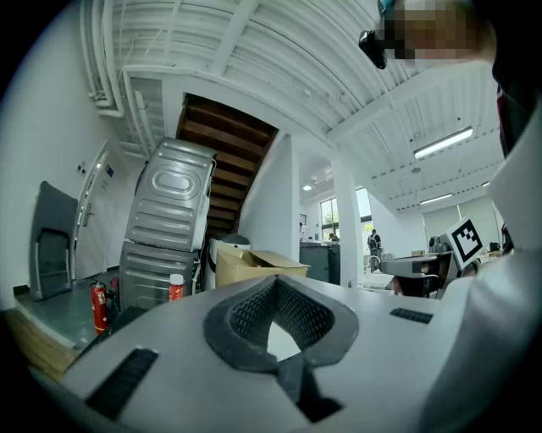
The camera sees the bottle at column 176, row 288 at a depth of 41 cm.
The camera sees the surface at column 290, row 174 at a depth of 138 cm.
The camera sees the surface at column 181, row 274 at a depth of 69 cm.
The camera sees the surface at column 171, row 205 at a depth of 74 cm.
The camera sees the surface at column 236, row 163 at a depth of 177 cm.
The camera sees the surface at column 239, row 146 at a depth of 160 cm.
